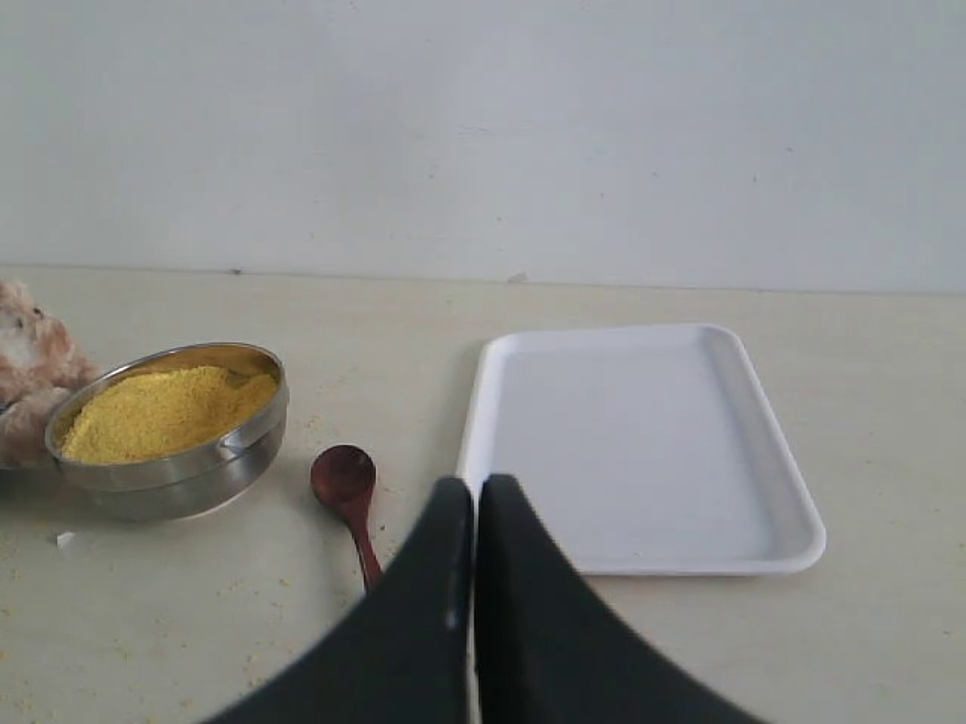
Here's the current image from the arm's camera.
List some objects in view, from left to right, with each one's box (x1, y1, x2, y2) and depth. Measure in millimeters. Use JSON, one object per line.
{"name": "pink fluffy object", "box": [0, 281, 100, 468], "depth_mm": 488}
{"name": "metal bowl", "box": [45, 342, 290, 522], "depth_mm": 420}
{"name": "yellow grain", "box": [62, 367, 278, 465], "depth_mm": 485}
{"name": "dark red wooden spoon", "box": [311, 445, 382, 593], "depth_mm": 461}
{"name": "white tray", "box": [459, 324, 826, 575], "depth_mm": 470}

